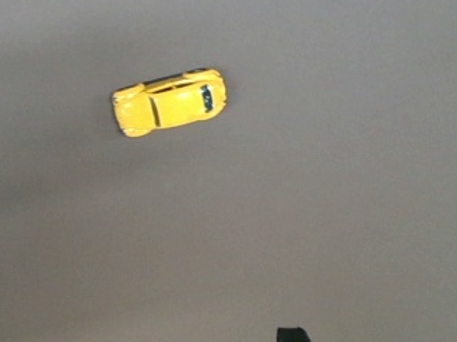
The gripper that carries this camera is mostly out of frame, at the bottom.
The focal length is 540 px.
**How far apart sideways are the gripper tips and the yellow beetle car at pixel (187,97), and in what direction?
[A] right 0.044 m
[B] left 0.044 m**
[A]

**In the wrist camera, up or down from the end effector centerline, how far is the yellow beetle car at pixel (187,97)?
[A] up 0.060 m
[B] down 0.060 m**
[A]

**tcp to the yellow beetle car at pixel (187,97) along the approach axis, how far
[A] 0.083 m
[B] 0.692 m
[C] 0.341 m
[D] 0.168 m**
[C]

